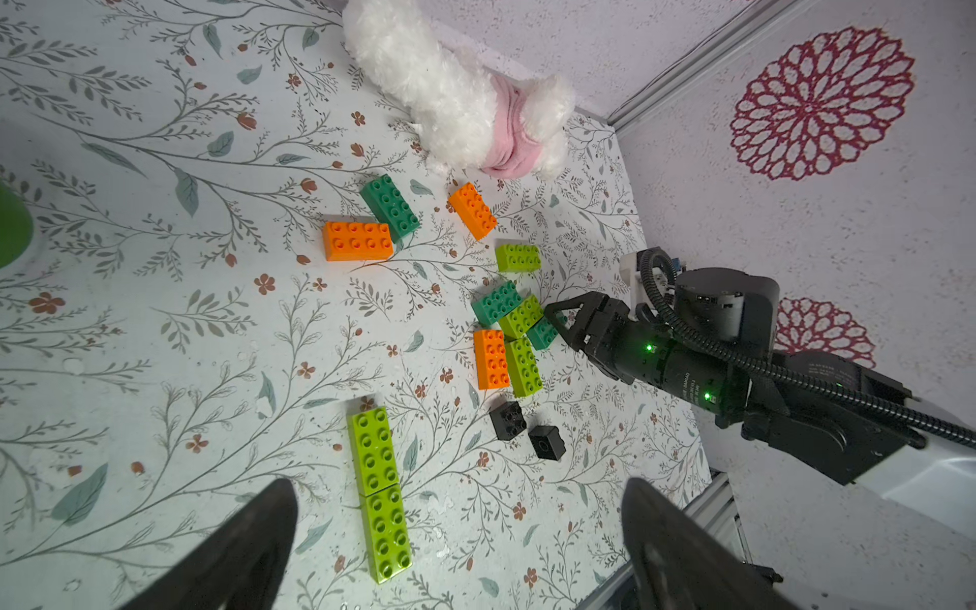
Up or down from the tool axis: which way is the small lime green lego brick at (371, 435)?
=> Shift down.
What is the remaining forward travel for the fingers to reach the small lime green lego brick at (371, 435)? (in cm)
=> Looks like 15.9 cm.
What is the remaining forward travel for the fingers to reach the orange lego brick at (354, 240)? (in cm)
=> Looks like 26.1 cm.
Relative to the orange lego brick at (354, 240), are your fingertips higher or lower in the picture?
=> In the picture, the fingertips appear lower than the orange lego brick at (354, 240).
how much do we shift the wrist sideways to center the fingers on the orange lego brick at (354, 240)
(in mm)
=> 107 mm to the left, more or less.
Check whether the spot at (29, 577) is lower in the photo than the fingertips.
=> Yes.
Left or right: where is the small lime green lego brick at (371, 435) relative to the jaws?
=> Left, I think.
